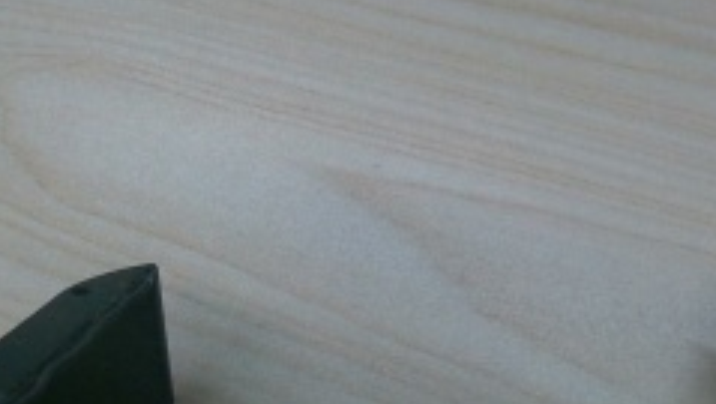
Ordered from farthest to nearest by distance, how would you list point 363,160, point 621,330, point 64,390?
1. point 363,160
2. point 621,330
3. point 64,390

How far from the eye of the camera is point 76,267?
0.373 ft

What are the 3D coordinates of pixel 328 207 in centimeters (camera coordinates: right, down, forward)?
(-0.5, 0.1, 11.7)

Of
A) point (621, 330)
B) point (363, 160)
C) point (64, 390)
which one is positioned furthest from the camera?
point (363, 160)

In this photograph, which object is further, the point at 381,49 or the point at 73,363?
the point at 381,49

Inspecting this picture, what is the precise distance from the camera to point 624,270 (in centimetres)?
10.7

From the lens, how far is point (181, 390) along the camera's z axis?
102 mm

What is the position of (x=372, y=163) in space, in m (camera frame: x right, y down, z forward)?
(0.003, -0.007, 0.121)

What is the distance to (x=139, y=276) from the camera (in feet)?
0.27

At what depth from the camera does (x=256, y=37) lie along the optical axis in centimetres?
14.0

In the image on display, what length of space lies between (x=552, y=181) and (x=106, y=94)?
0.290 feet

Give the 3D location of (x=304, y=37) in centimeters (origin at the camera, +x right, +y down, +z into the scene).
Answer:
(-1.1, -3.4, 13.9)

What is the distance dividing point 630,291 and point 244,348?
6.4 centimetres

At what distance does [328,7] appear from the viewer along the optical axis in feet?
0.47

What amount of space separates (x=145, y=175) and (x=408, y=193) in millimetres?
49

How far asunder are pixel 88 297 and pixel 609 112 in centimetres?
9.7

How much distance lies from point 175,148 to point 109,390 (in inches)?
2.48

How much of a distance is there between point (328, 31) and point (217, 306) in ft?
0.21

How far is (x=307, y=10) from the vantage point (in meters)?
0.14

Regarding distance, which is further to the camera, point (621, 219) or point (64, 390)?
point (621, 219)

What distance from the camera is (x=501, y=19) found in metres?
0.14

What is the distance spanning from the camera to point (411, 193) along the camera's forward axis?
4.62 inches
